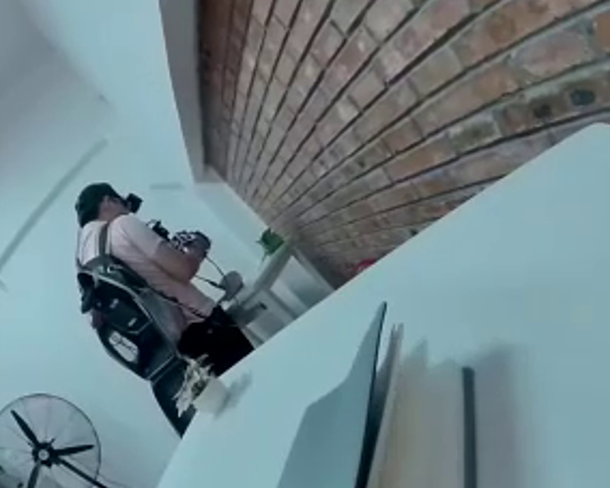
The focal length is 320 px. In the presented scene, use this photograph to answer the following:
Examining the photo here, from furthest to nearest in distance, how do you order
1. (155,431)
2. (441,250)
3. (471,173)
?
(155,431) → (471,173) → (441,250)

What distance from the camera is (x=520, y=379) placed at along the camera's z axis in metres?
0.139

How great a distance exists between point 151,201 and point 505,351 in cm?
244.9

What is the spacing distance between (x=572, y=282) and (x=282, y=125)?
0.989m

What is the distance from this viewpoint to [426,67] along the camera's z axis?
50.0 centimetres

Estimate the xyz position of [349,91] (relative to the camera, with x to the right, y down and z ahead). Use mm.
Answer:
(85, -326, 693)

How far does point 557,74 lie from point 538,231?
10.02 inches

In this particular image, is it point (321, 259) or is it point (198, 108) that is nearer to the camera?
point (198, 108)

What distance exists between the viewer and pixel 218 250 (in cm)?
233.4

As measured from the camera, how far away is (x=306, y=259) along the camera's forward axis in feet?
6.142

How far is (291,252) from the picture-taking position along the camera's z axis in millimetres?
1789

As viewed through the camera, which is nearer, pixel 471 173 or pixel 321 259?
pixel 471 173

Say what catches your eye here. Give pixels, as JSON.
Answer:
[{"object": "cover", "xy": [336, 418]}]

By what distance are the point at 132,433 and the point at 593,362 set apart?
278.0 centimetres

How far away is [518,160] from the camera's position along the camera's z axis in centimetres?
46.5

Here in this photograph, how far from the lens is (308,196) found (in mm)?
1321

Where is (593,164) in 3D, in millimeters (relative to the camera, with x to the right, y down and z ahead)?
(272, -98, 254)

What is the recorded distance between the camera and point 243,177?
1.840m
